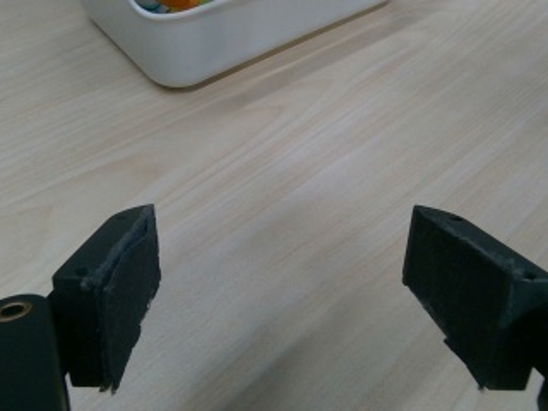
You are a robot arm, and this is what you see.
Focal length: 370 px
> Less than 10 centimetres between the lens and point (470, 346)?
Yes
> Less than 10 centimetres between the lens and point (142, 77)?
No
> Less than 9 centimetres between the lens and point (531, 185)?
No
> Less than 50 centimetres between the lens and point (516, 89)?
Yes
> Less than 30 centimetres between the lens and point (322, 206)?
Yes
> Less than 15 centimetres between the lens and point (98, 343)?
Yes
